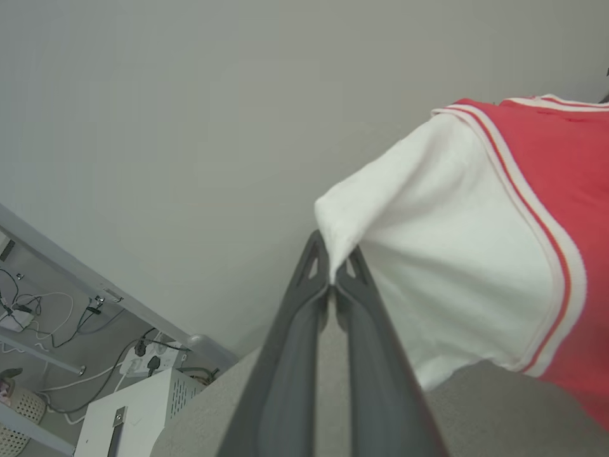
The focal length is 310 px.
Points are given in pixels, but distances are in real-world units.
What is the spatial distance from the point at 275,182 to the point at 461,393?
39.3 cm

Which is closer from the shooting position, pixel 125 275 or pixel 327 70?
pixel 327 70

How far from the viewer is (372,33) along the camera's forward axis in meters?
0.439

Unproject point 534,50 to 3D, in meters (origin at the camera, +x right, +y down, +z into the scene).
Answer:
(0.436, -0.338, 0.542)

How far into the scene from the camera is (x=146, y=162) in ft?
1.469

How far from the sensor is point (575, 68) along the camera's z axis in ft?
1.964

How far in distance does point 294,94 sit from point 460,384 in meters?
0.428

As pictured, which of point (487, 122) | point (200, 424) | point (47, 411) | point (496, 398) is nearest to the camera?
point (487, 122)

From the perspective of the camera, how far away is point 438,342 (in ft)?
0.496

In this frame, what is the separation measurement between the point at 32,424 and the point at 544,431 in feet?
3.782

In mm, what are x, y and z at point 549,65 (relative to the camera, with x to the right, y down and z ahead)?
(493, -328, 573)

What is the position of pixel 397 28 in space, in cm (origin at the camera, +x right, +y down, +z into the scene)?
(14.0, -30.2, 44.5)

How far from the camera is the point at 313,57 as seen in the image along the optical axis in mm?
434

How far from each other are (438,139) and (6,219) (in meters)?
0.561

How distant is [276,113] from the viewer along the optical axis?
1.523ft

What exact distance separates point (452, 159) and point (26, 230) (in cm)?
56.6

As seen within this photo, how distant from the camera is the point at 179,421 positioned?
1.516 ft

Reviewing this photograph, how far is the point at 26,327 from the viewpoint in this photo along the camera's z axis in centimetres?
153.3

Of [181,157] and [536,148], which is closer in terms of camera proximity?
[536,148]

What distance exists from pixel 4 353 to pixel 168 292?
1521 millimetres

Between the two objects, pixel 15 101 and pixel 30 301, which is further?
pixel 30 301

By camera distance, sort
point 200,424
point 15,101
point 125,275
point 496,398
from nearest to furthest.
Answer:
1. point 496,398
2. point 15,101
3. point 200,424
4. point 125,275

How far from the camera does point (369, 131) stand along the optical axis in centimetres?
53.0
